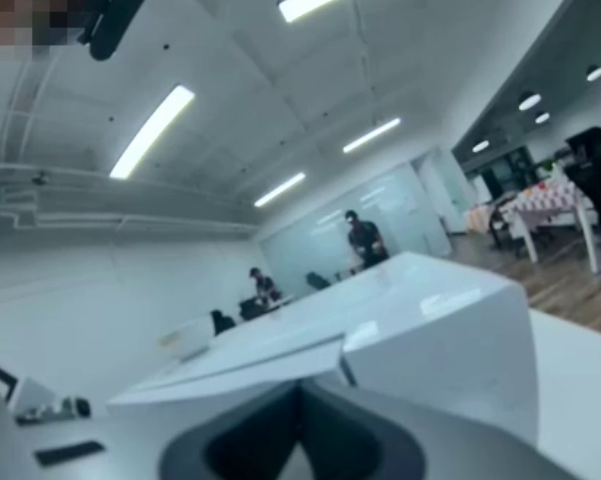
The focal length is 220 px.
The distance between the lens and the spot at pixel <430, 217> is 4.53 meters.
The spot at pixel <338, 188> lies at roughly 5.19 meters from the camera.
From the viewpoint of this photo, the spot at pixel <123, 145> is 2.48 meters away.
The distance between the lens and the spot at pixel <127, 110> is 2.12 meters.
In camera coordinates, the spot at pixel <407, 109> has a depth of 4.74 meters.
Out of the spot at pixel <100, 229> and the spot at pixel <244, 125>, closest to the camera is the spot at pixel <100, 229>.
